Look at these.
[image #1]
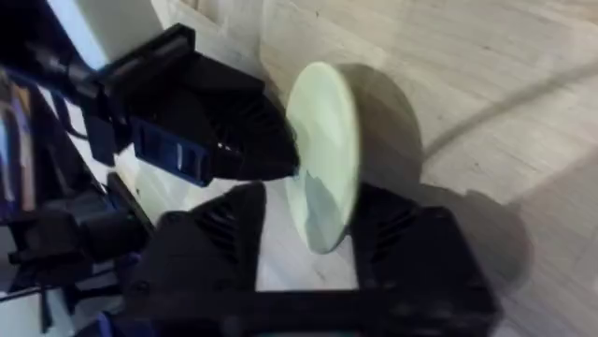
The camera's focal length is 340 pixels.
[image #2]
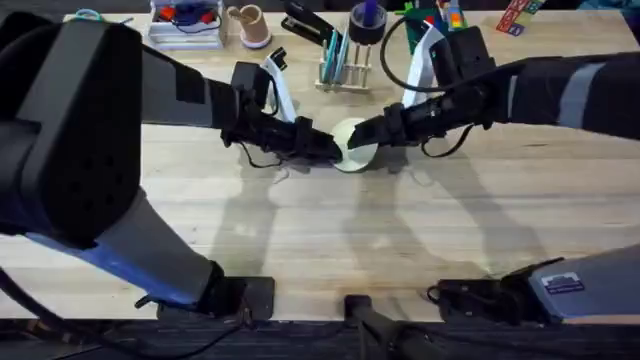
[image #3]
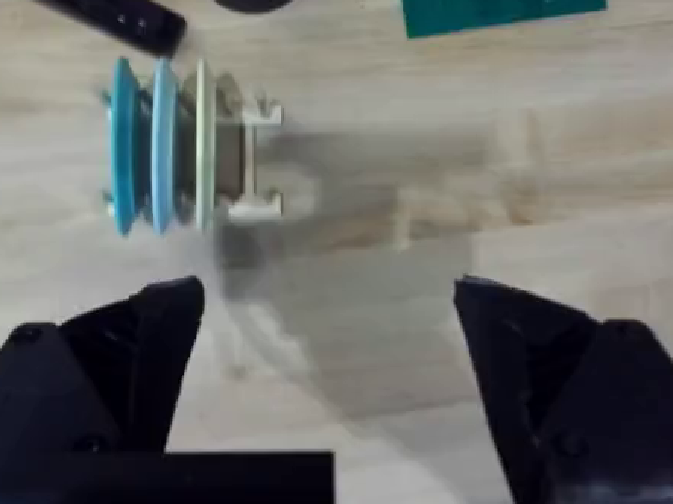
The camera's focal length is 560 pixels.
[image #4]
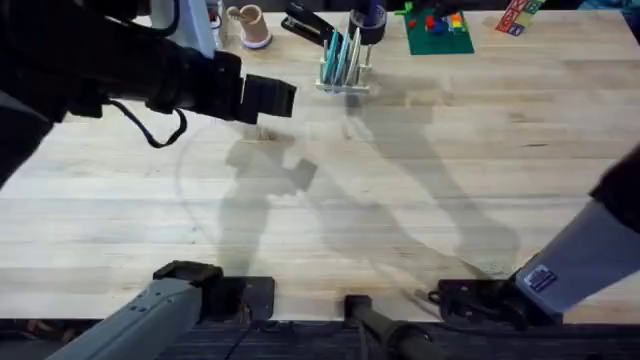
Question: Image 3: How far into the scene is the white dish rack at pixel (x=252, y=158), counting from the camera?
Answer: 42.2 cm.

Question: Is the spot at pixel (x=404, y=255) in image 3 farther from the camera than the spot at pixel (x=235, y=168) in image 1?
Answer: Yes.

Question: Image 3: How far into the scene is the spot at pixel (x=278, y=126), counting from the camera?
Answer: 42.6 cm.

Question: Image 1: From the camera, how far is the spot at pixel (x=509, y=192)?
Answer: 16.6 cm.

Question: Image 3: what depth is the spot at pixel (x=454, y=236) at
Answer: 44.1 cm.

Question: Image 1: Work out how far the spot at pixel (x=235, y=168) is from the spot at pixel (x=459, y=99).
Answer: 13.5 cm.

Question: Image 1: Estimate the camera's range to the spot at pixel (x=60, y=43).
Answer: 22.5 cm.

